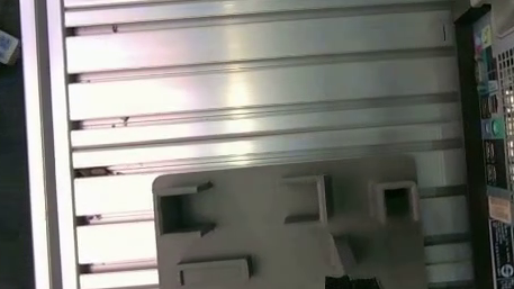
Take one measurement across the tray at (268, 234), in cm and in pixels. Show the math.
True size ~ 21.7 cm
Edge pixels: (158, 269), (423, 243)
Size in pixels = sqrt((423 - 158)**2 + (269 - 243)**2) = 266 px
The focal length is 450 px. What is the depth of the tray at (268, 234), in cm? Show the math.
Distance = focal length * true size / size in pixels = 450 * 21.7 / 266 = 36.7 cm
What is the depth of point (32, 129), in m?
0.369
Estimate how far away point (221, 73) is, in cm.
37.4
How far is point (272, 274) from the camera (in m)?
0.361
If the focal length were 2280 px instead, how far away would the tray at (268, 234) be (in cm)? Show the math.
Distance = focal length * true size / size in pixels = 2280 * 21.7 / 266 = 186.0 cm
